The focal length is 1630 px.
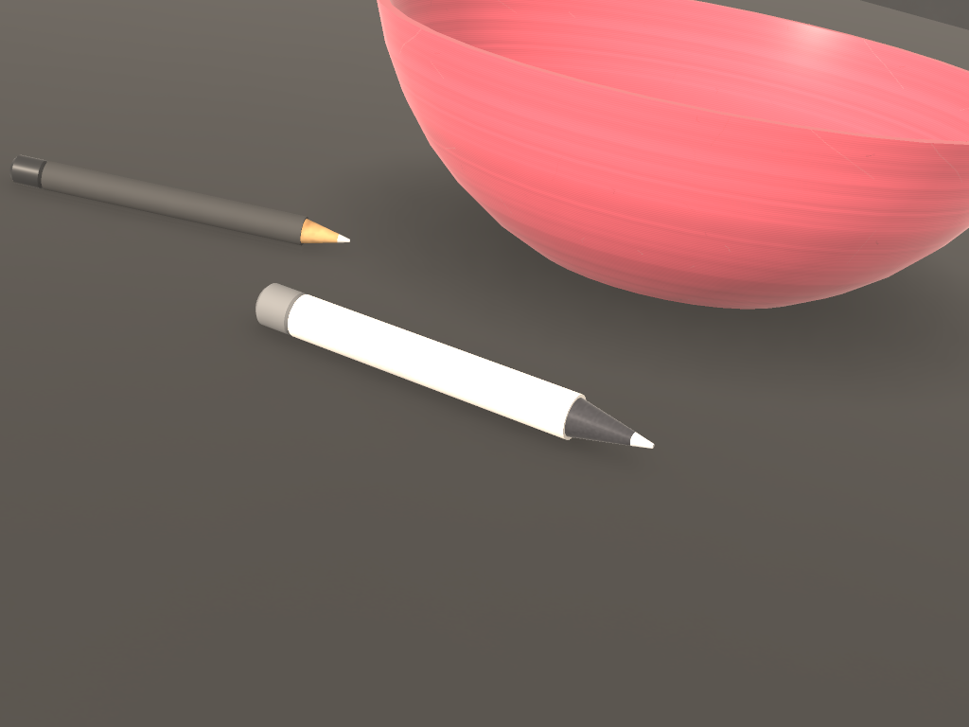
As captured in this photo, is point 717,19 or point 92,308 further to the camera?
point 717,19

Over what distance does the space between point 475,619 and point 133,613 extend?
0.170 feet

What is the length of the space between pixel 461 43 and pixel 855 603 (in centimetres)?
16.8

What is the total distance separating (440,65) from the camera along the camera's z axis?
388 millimetres

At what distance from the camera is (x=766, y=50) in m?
0.52

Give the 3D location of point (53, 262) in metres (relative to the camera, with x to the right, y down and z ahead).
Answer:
(-0.097, -0.023, 0.369)

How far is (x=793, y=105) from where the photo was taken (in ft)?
1.68

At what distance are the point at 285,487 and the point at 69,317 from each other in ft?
0.27

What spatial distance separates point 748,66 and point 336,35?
22.5 cm

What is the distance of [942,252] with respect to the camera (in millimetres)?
517

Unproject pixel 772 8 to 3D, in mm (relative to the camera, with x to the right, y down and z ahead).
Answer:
(180, -222, 1020)

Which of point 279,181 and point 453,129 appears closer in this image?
point 453,129

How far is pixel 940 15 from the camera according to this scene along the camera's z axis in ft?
9.47

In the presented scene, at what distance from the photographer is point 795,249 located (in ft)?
1.25

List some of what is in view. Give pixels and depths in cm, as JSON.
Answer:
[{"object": "pen", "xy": [441, 367], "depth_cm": 33.1}]

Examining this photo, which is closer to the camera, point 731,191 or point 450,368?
point 450,368

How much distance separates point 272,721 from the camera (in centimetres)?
21.8

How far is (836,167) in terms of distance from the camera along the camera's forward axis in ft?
1.19
